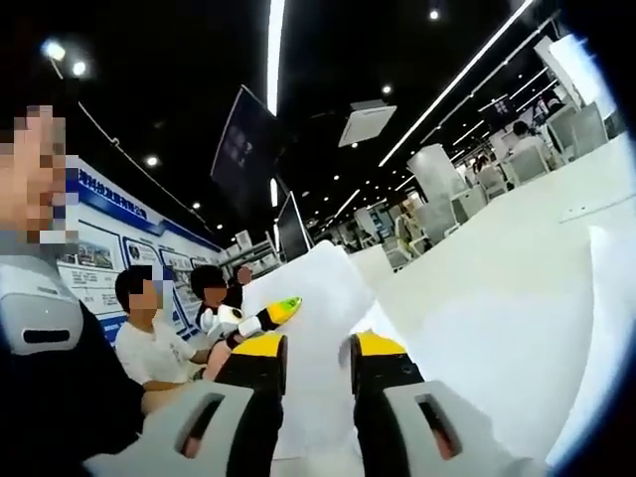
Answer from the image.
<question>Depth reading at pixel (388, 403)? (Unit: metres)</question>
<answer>The depth is 0.06 metres.</answer>
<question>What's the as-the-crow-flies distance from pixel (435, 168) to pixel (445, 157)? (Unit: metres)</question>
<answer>Roughly 0.65 metres.</answer>
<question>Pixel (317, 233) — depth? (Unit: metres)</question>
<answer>Roughly 5.51 metres.</answer>
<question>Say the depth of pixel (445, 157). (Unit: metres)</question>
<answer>I'd estimate 5.50 metres.</answer>
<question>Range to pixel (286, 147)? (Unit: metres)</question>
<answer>I'd say 0.67 metres.</answer>
